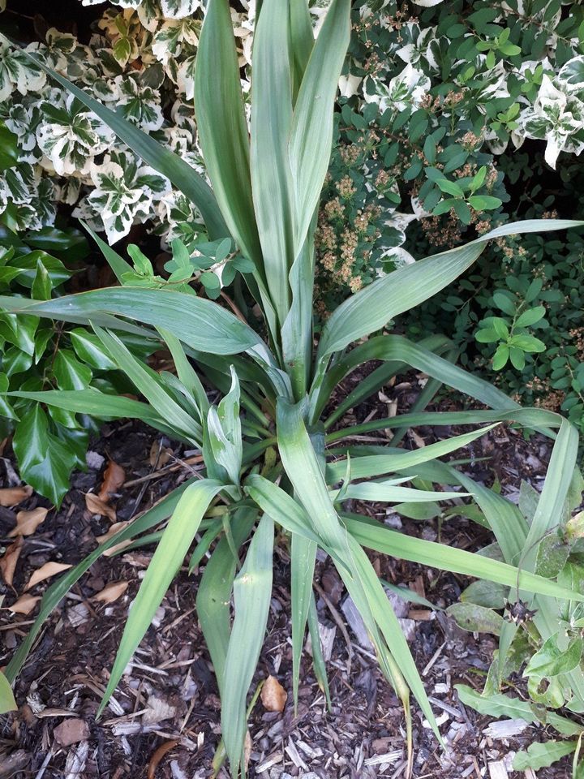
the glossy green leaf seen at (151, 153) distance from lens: 95.6 cm.
